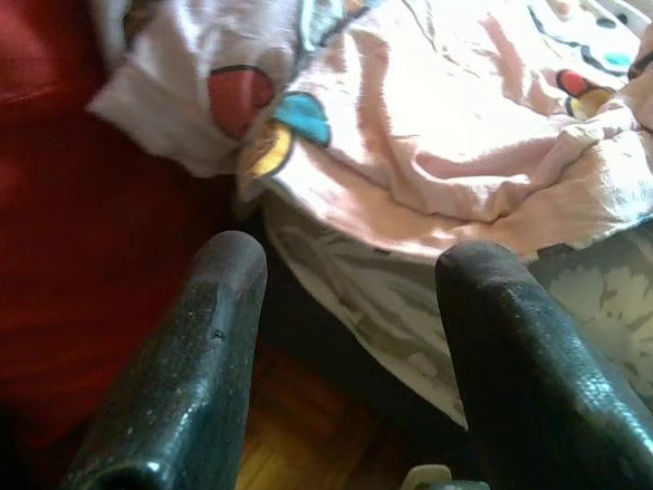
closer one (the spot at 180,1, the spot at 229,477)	spot at 229,477
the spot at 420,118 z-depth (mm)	349
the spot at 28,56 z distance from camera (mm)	323
